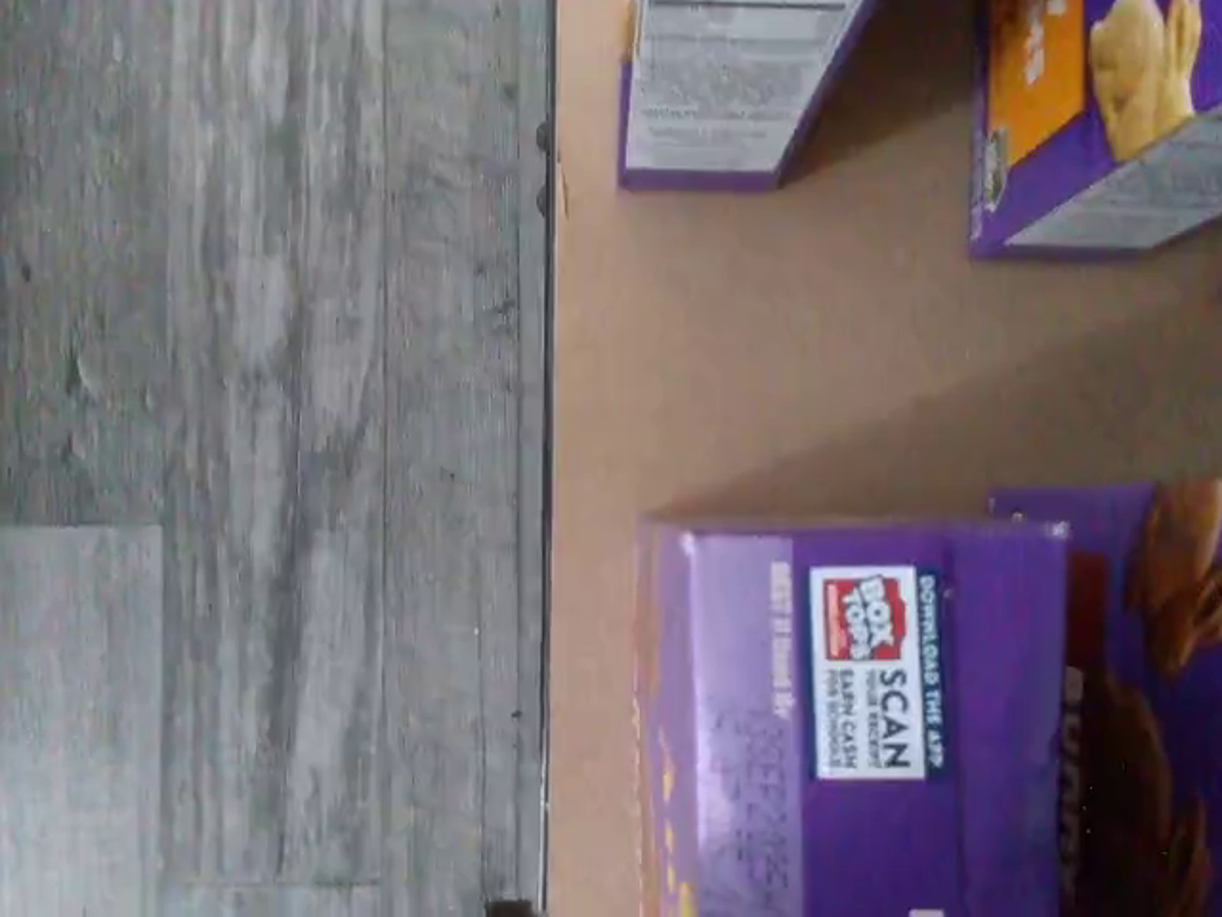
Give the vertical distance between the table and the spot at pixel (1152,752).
About 11.2 centimetres.

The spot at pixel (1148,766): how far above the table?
About 11.1 centimetres.

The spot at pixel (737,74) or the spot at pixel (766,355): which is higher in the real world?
The spot at pixel (737,74).

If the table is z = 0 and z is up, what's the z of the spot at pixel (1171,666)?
About 11.8 centimetres.

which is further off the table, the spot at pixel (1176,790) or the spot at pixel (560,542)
The spot at pixel (1176,790).

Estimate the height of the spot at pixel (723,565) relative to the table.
About 20.3 centimetres.

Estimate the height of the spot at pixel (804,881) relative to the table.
About 20.6 centimetres.

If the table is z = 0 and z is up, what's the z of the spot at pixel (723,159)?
About 3.2 centimetres.

